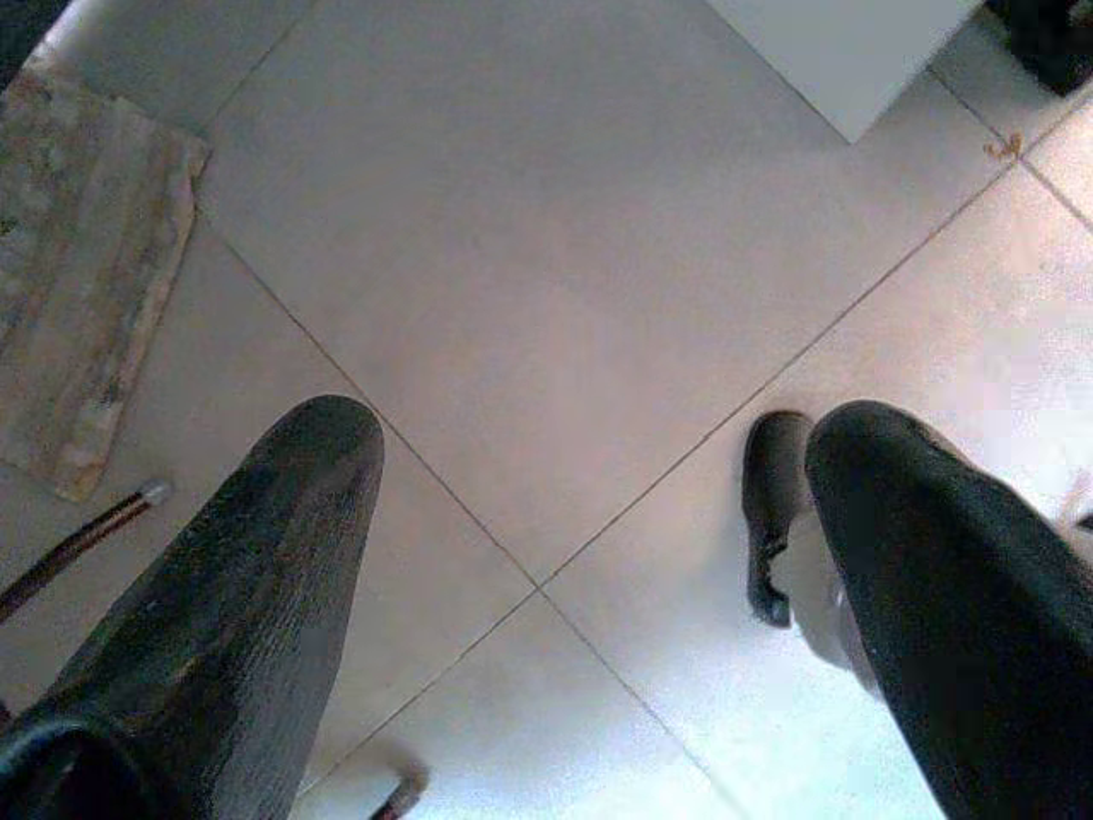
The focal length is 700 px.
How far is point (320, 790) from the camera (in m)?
0.678
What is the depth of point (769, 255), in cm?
59.8
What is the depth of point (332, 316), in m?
0.665
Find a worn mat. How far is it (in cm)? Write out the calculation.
Pixel: (86, 292)
Edge pixels: (32, 475), (110, 96)
Size in pixels = sqrt((110 - 32)^2 + (475 - 96)^2) = 387 px
Actual size ≈ 39.3 cm
Distance from the camera = focal length * actual size / size in pixels = 700 * 39.3 / 387 = 71.1 cm
